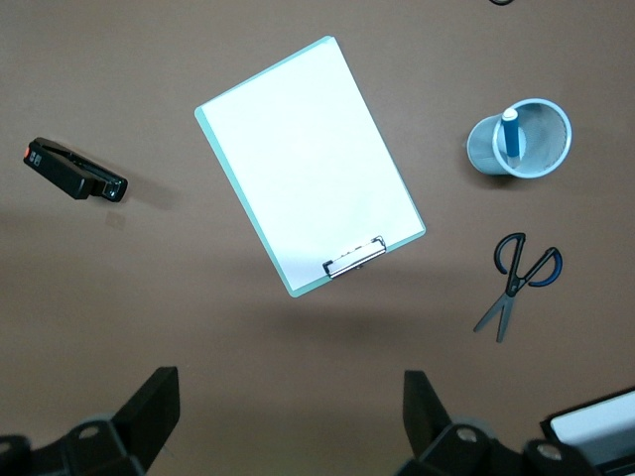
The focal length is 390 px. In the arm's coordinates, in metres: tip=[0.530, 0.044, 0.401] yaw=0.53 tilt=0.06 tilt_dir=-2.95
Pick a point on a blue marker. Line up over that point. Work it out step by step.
Blue marker: at (510, 116)
Where the gripper would land: (324, 253)
Gap right in the image ≈ 0.211 m
Gap up in the image ≈ 0.168 m
Image right, in the arm's axes = (cos(yaw), sin(yaw)) = (cos(0.53), sin(0.53)) = (0.863, 0.506)
Image up, in the arm's axes = (-sin(yaw), cos(yaw)) = (-0.506, 0.863)
Move = gap right × image right + gap up × image up = 0.211 × (0.863, 0.506) + 0.168 × (-0.506, 0.863) = (0.097, 0.252) m
New position = tip + move = (0.530, 0.044) + (0.097, 0.252) = (0.627, 0.296) m
Length of the move = √(0.097² + 0.252²) = 0.270 m
Already lined up (within 0.02 m)? 0.270 ≥ 0.02, so no
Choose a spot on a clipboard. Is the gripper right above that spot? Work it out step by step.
Clipboard: at (299, 146)
Where the gripper would land: (324, 253)
Gap right in the image ≈ -0.035 m
Gap up in the image ≈ 0.155 m
Image right, in the arm's axes = (cos(yaw), sin(yaw)) = (cos(0.53), sin(0.53)) = (0.863, 0.506)
Image up, in the arm's axes = (-sin(yaw), cos(yaw)) = (-0.506, 0.863)
Move = gap right × image right + gap up × image up = -0.035 × (0.863, 0.506) + 0.155 × (-0.506, 0.863) = (-0.109, 0.116) m
New position = tip + move = (0.530, 0.044) + (-0.109, 0.116) = (0.421, 0.160) m
Length of the move = √((-0.109)² + 0.116²) = 0.159 m
Lined up (within 0.02 m)? 0.159 ≥ 0.02, so no
